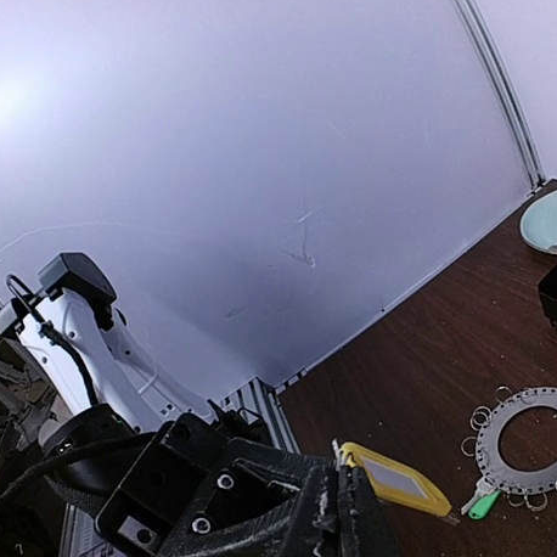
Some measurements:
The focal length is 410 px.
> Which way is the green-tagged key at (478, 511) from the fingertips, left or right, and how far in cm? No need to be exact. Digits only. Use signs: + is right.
15
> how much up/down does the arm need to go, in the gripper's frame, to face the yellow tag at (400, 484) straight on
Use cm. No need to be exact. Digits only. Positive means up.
-1
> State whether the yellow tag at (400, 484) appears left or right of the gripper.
right
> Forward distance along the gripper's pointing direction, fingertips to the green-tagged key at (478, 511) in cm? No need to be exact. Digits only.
16
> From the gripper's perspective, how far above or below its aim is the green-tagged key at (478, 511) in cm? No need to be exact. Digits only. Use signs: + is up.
-30
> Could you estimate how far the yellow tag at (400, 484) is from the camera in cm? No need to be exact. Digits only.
10
